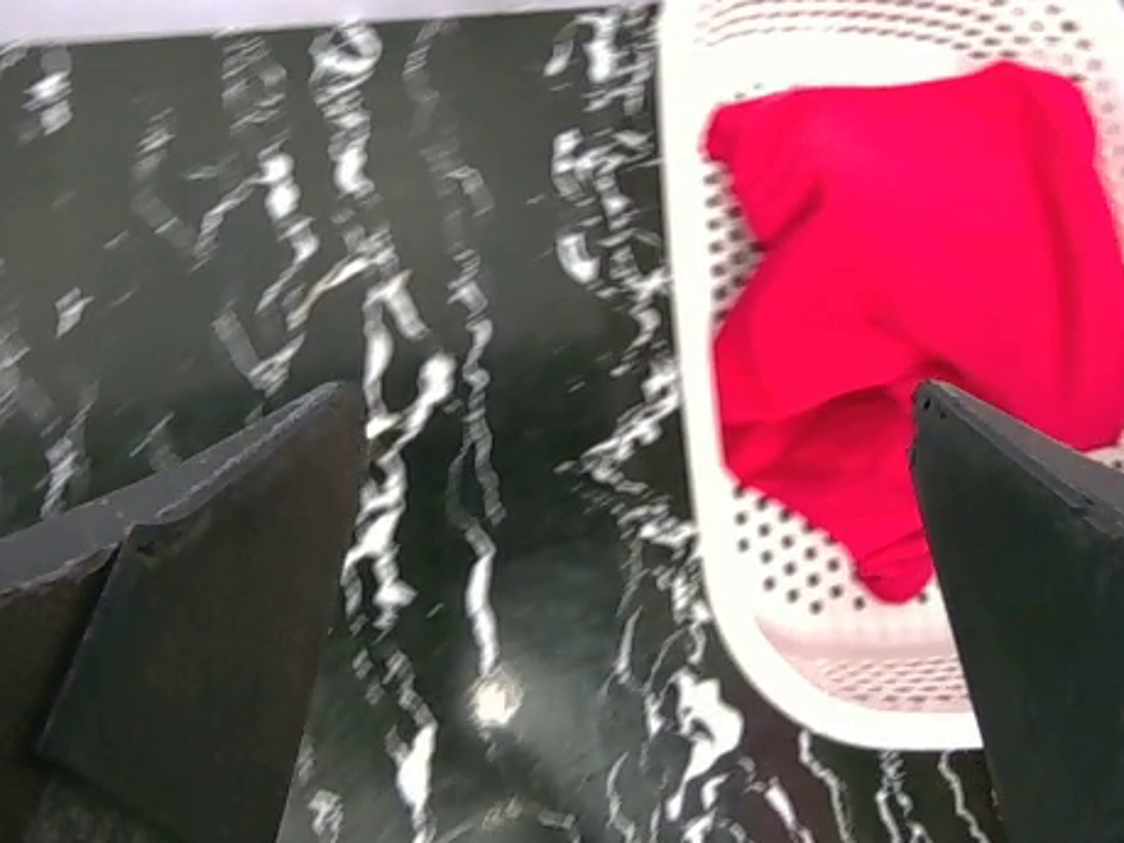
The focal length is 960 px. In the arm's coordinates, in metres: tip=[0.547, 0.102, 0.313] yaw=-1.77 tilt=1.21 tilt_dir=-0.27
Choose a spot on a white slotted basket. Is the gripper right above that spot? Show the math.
White slotted basket: at (792, 1)
Spot straight below the gripper: (516, 544)
Offset right in the picture ≈ 0.125 m
Offset up in the picture ≈ 0.260 m
Picture right, in the arm's axes = (cos(yaw), sin(yaw)) = (cos(-1.77), sin(-1.77)) = (-0.198, -0.980)
Picture up, in the arm's axes = (-sin(yaw), cos(yaw)) = (0.980, -0.198)
Move = offset right · picture right + offset up · picture up = 0.125 · (-0.198, -0.980) + 0.260 · (0.980, -0.198) = (0.230, -0.174) m
Goal = tip + move = (0.547, 0.102) + (0.230, -0.174) = (0.777, -0.072) m
Length of the move = √(0.230² + (-0.174)²) = 0.288 m
Lined up (within 0.02 m)? 0.288 ≥ 0.02, so no
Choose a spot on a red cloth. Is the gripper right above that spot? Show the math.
Red cloth: at (934, 229)
Spot straight below the gripper: (516, 544)
Offset right in the picture ≈ 0.175 m
Offset up in the picture ≈ 0.131 m
Picture right, in the arm's axes = (cos(yaw), sin(yaw)) = (cos(-1.77), sin(-1.77)) = (-0.198, -0.980)
Picture up, in the arm's axes = (-sin(yaw), cos(yaw)) = (0.980, -0.198)
Move = offset right · picture right + offset up · picture up = 0.175 · (-0.198, -0.980) + 0.131 · (0.980, -0.198) = (0.094, -0.197) m
Goal = tip + move = (0.547, 0.102) + (0.094, -0.197) = (0.641, -0.095) m
Length of the move = √(0.094² + (-0.197)²) = 0.218 m
Lined up (within 0.02 m)? 0.218 ≥ 0.02, so no
